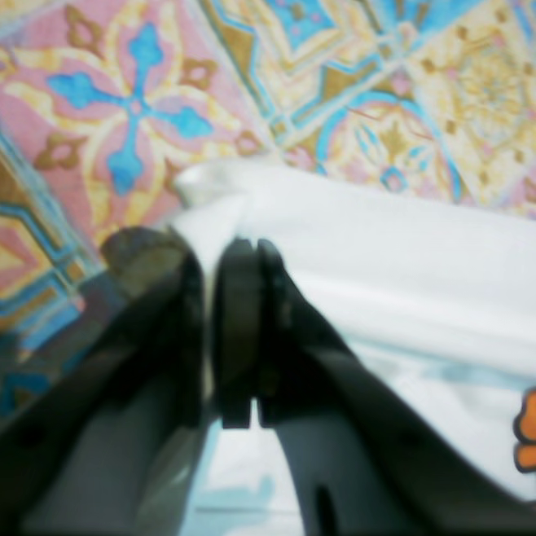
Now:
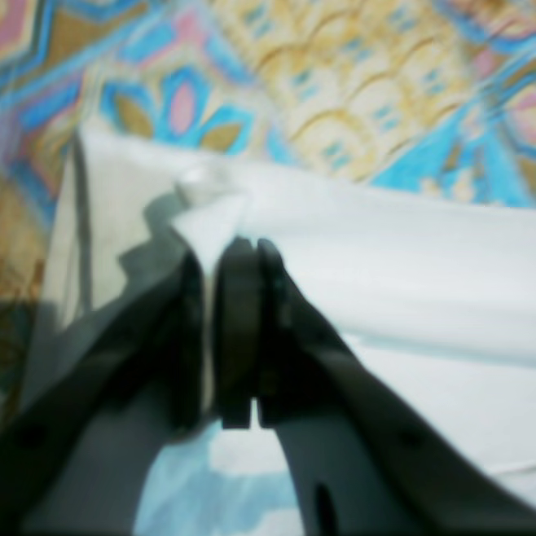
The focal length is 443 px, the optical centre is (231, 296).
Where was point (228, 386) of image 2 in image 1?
on the gripper
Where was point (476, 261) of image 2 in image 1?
hidden
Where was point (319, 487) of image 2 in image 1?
on the gripper
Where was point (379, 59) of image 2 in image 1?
hidden
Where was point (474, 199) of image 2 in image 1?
hidden
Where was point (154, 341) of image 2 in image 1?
on the gripper
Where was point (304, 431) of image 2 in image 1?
on the gripper
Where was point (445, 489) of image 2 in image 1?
on the gripper
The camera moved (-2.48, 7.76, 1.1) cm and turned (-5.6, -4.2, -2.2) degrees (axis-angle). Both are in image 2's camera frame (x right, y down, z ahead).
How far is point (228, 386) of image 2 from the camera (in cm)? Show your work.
Match in image 1: it moves with the camera, so can't triangulate
Estimated depth ≈ 9.7 cm
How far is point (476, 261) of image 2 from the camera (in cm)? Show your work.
Match in image 1: hidden, so can't triangulate
Estimated depth ≈ 17.3 cm
